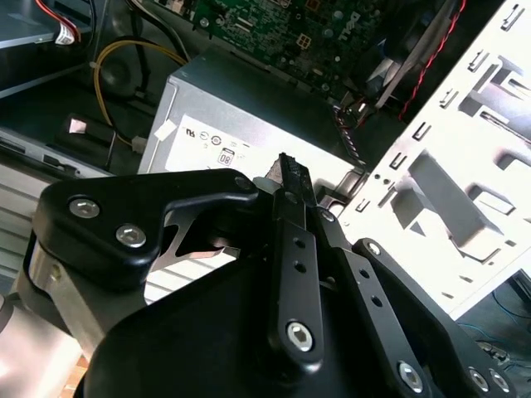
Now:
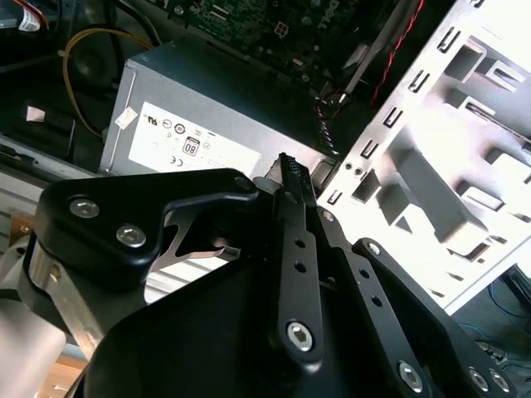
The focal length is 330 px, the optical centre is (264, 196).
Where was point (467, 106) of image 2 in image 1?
[481, 115]
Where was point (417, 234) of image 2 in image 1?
[431, 237]
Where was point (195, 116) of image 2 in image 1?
[231, 128]
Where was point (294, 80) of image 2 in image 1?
[314, 89]
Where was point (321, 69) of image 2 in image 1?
[341, 79]
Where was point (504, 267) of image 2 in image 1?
[512, 270]
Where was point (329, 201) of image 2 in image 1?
[357, 209]
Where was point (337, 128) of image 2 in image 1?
[360, 138]
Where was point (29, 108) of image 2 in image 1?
[72, 120]
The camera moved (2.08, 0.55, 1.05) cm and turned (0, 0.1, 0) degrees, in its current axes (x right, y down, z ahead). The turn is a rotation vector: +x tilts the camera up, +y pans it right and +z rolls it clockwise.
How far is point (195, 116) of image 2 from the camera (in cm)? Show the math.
In image 1: (231, 128)
Lens distortion: small
Corrected for the turn = (231, 128) rotated by (0, -0.1, 0) degrees = (230, 128)
Shift in x = 230 − 195 = 35 px
Pixels from centre = 230 − 264 = -34 px
Depth = (focal length × move right − pixels from centre × move ahead) / shift = (330 × 2.08 − (-34) × 1.05) / 35 = (686.4 − (-35.7)) / 35 = 722.1 / 35 = 20.6 cm
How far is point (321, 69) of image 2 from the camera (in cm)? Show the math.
In image 1: (341, 79)
Lens distortion: small
Corrected for the turn = (341, 79) rotated by (0, -0.1, 0) degrees = (340, 79)
Shift in x = 340 − 321 = 19 px
Pixels from centre = 340 − 264 = 76 px
Depth = (focal length × move right − pixels from centre × move ahead) / shift = (330 × 2.08 − 76 × 1.05) / 19 = (686.4 − 79.8) / 19 = 606.6 / 19 = 31.9 cm
